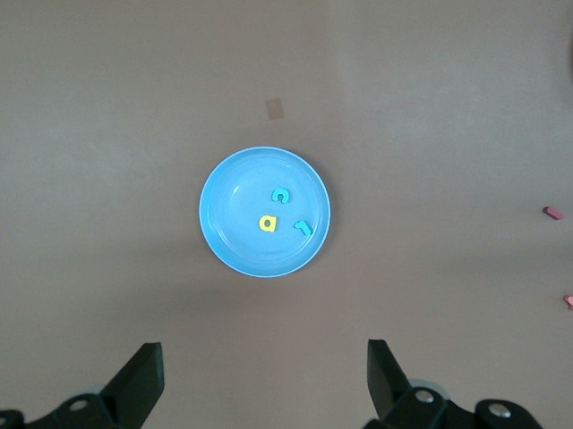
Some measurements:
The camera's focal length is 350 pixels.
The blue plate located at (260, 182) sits 15 inches from the gripper's fingertips.
